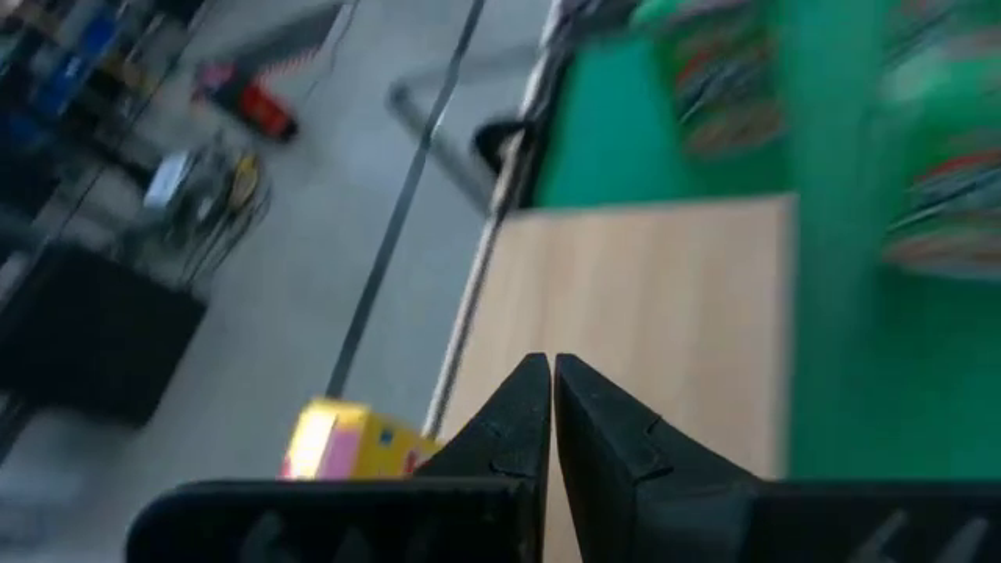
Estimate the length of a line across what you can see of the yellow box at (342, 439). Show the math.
Physical size ≈ 5.8 cm
Edges: (293, 439), (426, 439)
Apparent size = 426 − 293 = 133 px
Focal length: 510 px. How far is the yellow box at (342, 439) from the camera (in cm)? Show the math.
Depth = focal length × physical size / apparent size = 510 × 5.8 / 133 = 22.2 cm
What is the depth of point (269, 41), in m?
3.43
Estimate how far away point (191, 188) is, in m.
2.75
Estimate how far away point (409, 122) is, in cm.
214.9
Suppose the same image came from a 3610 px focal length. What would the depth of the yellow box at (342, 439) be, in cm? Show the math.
Depth = focal length × physical size / apparent size = 3610 × 5.8 / 133 = 157.4 cm
